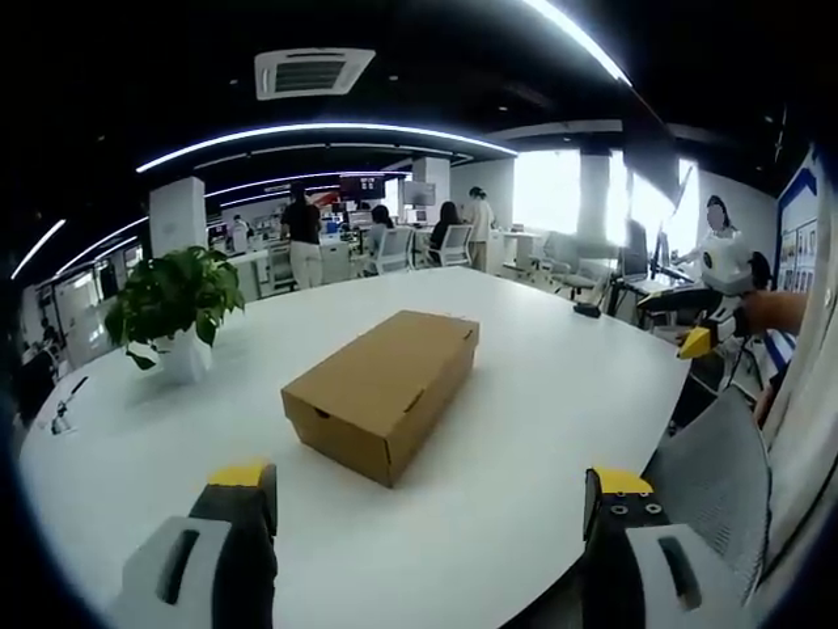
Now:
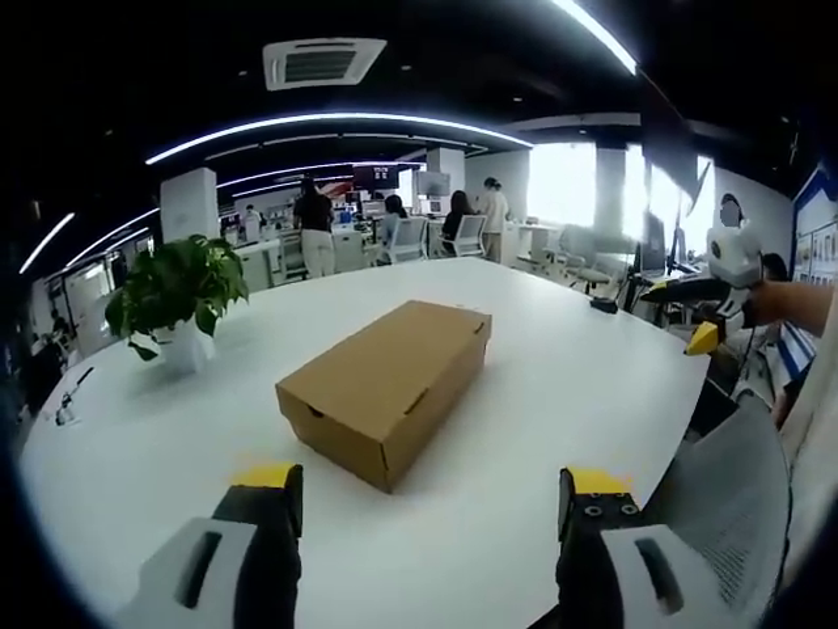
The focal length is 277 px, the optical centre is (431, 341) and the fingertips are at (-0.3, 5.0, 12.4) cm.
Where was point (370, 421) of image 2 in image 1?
[374, 420]
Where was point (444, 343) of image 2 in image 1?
[436, 350]
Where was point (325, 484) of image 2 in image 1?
[327, 481]
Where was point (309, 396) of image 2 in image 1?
[315, 399]
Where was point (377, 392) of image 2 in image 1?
[378, 394]
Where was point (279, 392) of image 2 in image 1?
[284, 397]
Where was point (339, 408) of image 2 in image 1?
[344, 409]
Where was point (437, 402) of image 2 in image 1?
[429, 406]
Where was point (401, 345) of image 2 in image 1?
[396, 352]
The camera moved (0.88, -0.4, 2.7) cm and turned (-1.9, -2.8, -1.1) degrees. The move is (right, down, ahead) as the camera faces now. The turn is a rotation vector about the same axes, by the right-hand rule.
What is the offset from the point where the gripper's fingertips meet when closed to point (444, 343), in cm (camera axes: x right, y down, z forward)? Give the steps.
Same point in image 1: (436, 350)
Lens distortion: small
Corrected for the turn = (436, 350) rotated by (1.9, 2.8, 1.1) degrees = (449, 341)
Parallax in x = 449 - 444 = 5 px, too small to triangulate
Estimated depth: about 36.0 cm
Right of the camera = (x - centre x) * depth / focal length = (444 - 431) * 36.0 / 277 = 1.7 cm
Down from the camera = (y - centre y) * depth / focal length = (343 - 341) * 36.0 / 277 = 0.3 cm
From the fingertips = (right, down, depth) - fingertips = (1.7, 0.3, 36.0) - (-0.3, 5.0, 12.4) = (2.0, -4.7, 23.6) cm
Between the fingers? no
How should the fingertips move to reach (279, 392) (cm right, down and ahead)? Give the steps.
Same point in image 1: (284, 397)
Lens distortion: noticeable, but triangulation still works here
Corrected for the turn = (284, 397) rotated by (1.9, 2.8, 1.1) degrees = (301, 384)
Parallax in x = 301 - 279 = 22 px
Pixels from centre = 301 - 431 = -130 px
Depth = (focal length * move right - pixels from centre * move ahead) / parallax = (277 * 0.88 - (-130) * 2.7) / 22 = (243.76 - (-351)) / 22 = 594.76 / 22 = 27.0 cm
Right of the camera: about -16.9 cm
Down from the camera: about 5.6 cm
From the fingertips = (right, down, depth) - fingertips = (-16.9, 5.6, 27.0) - (-0.3, 5.0, 12.4) = (-16.6, 0.6, 14.6) cm
Between the fingers? no
